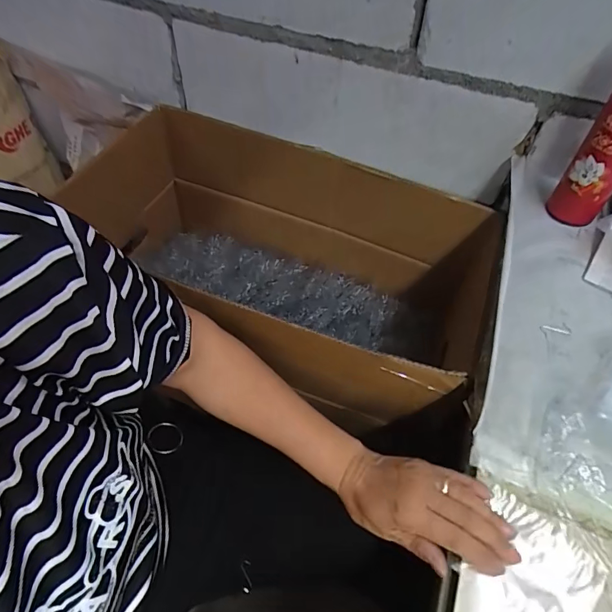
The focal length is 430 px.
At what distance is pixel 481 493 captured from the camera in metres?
0.372

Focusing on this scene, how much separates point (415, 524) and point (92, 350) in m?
0.285

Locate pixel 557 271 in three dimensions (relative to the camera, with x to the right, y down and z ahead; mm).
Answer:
(329, -45, 560)

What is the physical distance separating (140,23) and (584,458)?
0.862m

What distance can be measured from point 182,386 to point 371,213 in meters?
0.473

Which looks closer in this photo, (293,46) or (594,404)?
(594,404)

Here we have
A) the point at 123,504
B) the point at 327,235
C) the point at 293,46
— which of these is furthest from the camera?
the point at 327,235

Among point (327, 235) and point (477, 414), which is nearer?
point (477, 414)

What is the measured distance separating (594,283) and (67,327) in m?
0.589

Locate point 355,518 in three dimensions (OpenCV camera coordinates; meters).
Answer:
(0.046, 0.198, 0.399)

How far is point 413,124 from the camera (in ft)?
2.509

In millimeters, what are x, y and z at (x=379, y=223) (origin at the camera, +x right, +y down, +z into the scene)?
(133, -149, 771)

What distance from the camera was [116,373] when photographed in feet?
0.882

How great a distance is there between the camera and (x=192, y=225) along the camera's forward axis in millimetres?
896

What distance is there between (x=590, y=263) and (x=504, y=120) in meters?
0.272

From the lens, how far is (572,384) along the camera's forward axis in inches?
17.57

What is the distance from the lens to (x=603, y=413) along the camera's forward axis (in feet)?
1.392

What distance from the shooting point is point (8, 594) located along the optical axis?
22.0cm

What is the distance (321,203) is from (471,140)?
279mm

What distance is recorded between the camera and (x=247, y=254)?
899 millimetres

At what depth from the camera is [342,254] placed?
852 mm

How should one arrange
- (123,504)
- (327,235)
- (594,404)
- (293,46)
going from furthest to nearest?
(327,235) > (293,46) > (594,404) > (123,504)

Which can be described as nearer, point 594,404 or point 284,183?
point 594,404
